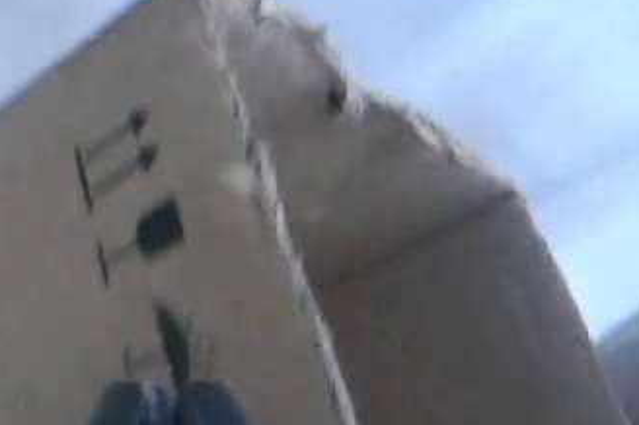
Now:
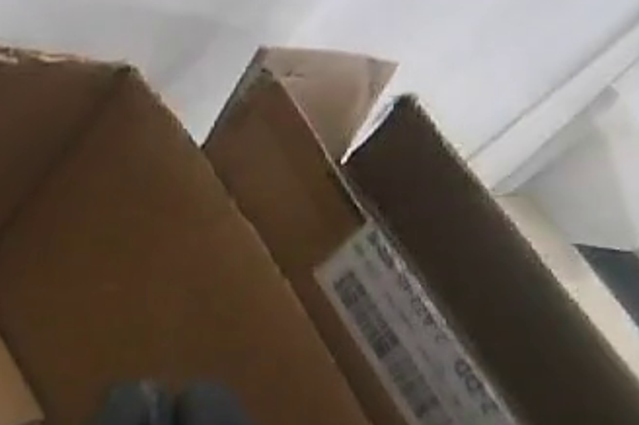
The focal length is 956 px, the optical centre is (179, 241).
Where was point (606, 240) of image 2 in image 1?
out of view
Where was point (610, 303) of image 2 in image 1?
out of view
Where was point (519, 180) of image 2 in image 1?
hidden
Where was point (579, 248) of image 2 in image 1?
out of view
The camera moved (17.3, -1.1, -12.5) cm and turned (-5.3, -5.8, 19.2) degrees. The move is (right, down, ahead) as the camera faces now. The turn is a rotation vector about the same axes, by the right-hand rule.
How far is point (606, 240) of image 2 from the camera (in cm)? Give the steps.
Same point in image 1: out of view, so can't triangulate
Depth: about 111.1 cm
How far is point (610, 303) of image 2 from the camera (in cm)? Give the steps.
Same point in image 1: out of view, so can't triangulate
Depth: about 109.2 cm
